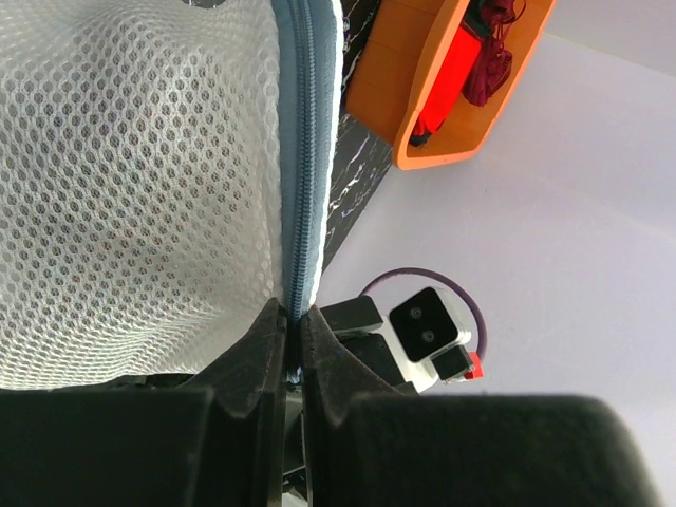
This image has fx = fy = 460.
**Question:** The spot at (631, 211) or the spot at (187, 330), which one's closer?
A: the spot at (187, 330) B: the spot at (631, 211)
**Answer:** A

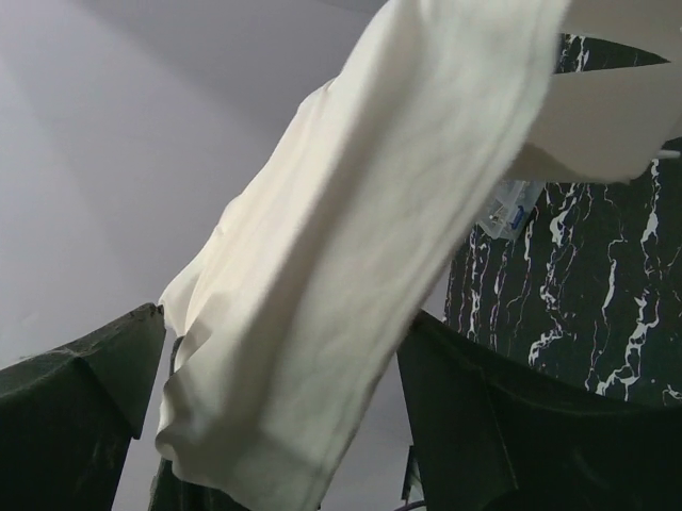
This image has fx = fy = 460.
**Question:** The spot at (451, 379) or the spot at (677, 390), which one's closer?
A: the spot at (677, 390) B: the spot at (451, 379)
**Answer:** B

